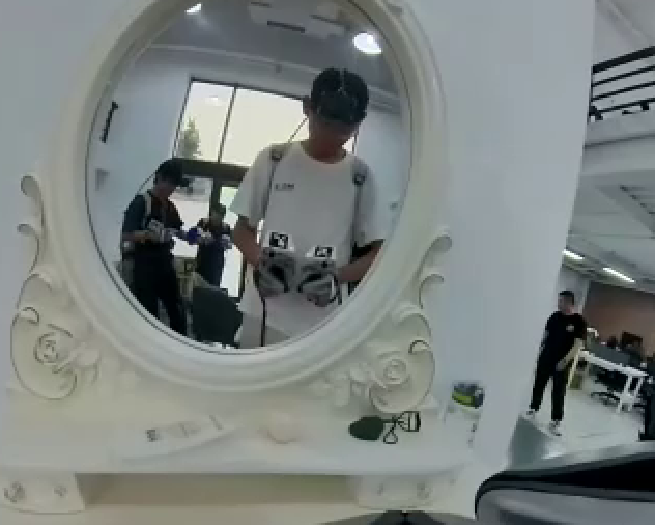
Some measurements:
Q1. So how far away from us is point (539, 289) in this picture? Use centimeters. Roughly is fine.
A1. Approximately 57 cm

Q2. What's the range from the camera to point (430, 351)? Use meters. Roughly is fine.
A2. Approximately 0.47 m

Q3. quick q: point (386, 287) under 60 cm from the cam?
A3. Yes

